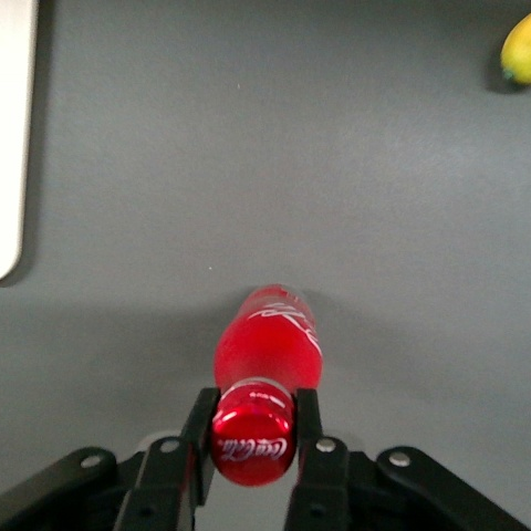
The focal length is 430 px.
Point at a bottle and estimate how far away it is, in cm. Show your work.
Location: (268, 353)
Edge pixels: (216, 383), (317, 386)
Apparent span = sqrt((317 - 216)^2 + (386 - 383)^2) = 101 px
Actual span ≈ 4.4 cm
Depth = focal length * actual span / apparent span = 430 * 4.4 / 101 = 18.7 cm
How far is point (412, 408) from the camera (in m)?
0.349
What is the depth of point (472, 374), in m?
0.346
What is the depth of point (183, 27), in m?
0.325
